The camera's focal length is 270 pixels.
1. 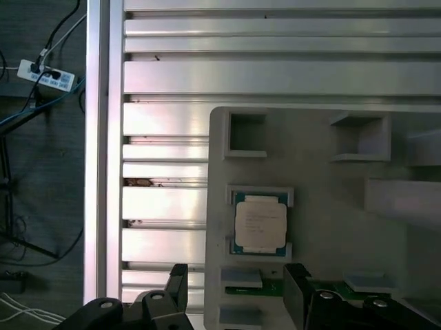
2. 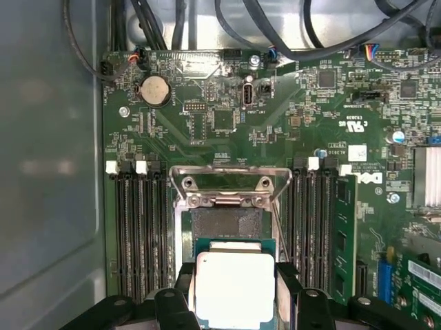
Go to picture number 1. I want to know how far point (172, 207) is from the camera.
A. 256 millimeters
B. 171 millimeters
A
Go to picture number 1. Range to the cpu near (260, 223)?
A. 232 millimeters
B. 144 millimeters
A
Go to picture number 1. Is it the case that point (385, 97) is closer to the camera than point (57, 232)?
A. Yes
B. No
A
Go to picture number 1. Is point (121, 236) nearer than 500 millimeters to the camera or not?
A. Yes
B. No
A
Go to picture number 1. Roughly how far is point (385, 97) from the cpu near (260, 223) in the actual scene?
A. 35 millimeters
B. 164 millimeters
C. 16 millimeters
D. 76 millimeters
B
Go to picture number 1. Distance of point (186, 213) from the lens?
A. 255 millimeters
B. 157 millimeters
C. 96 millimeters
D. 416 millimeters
A
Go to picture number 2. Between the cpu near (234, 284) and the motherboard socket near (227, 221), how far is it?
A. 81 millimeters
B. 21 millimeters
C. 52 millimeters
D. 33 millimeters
C
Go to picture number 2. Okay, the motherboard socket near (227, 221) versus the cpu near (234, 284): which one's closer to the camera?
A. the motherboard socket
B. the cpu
B
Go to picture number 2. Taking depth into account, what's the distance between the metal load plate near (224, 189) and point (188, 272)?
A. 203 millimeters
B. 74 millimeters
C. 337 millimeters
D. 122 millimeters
B
